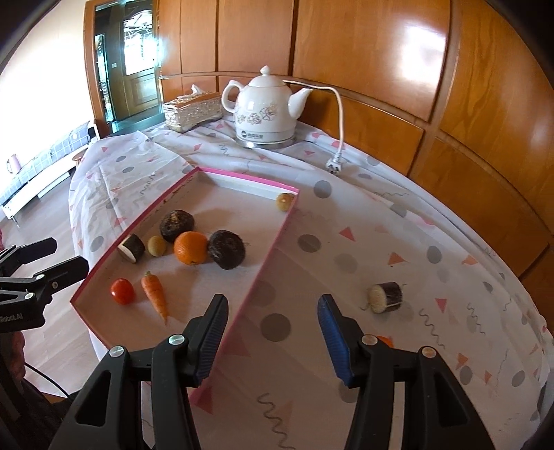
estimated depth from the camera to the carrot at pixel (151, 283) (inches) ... 7.7
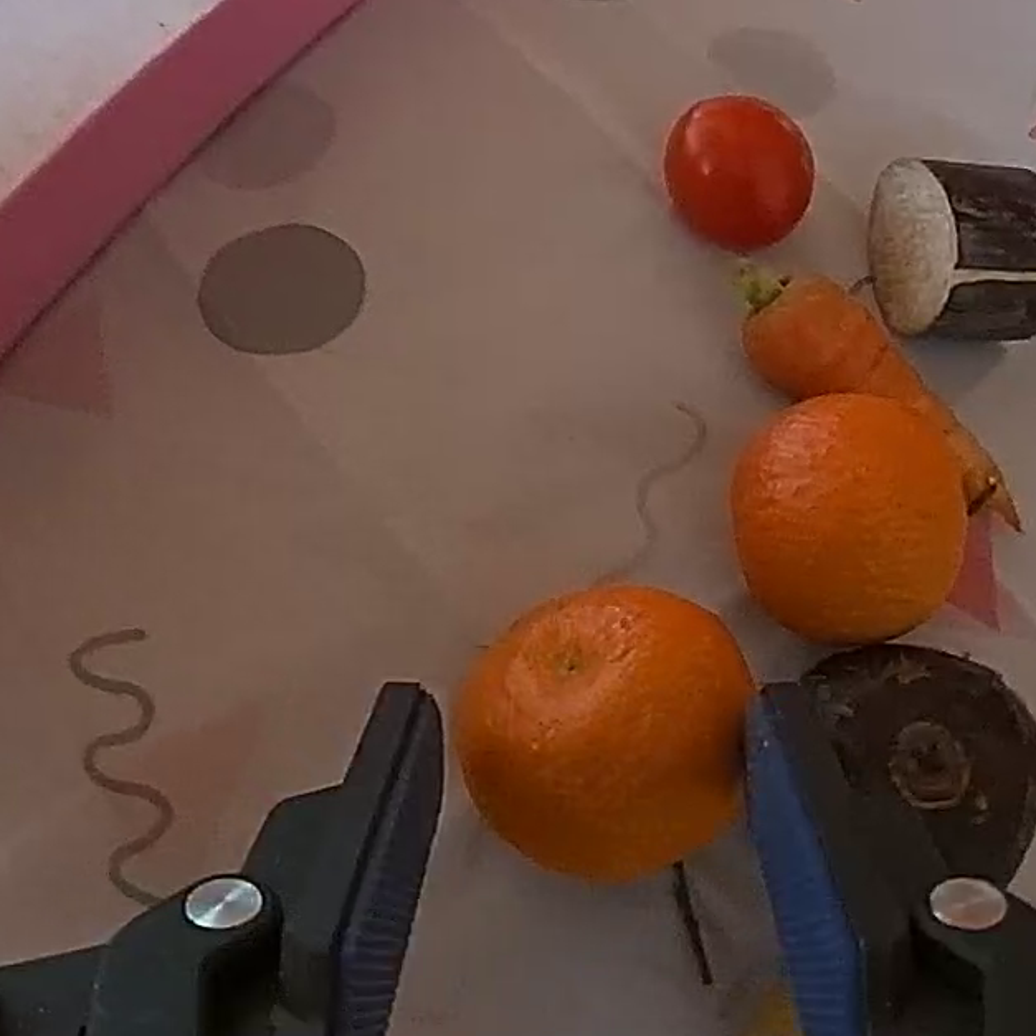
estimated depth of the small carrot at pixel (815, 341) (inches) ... 6.7
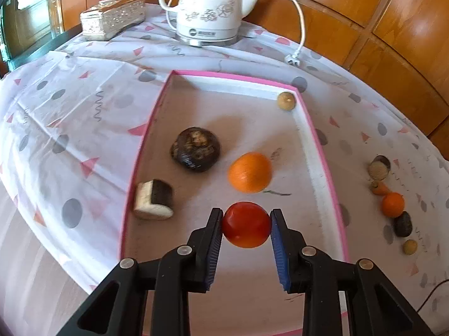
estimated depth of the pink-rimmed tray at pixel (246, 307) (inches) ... 5.1
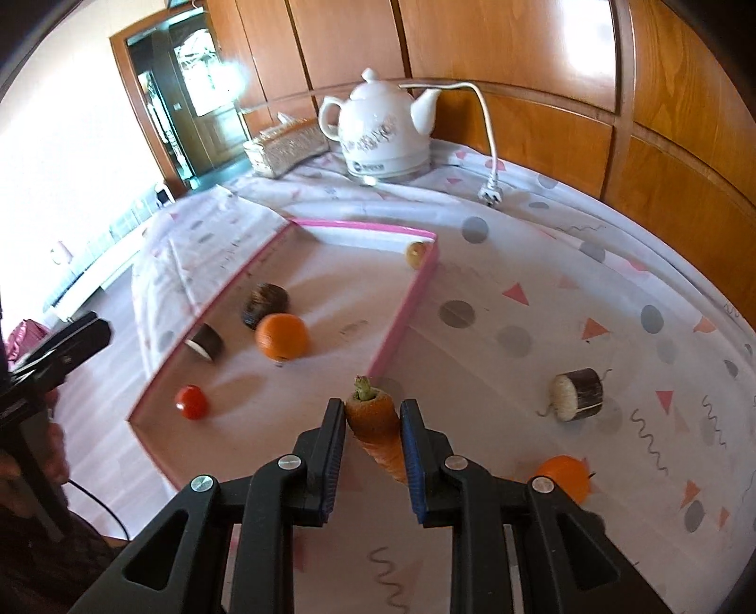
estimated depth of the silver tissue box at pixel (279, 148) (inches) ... 20.5
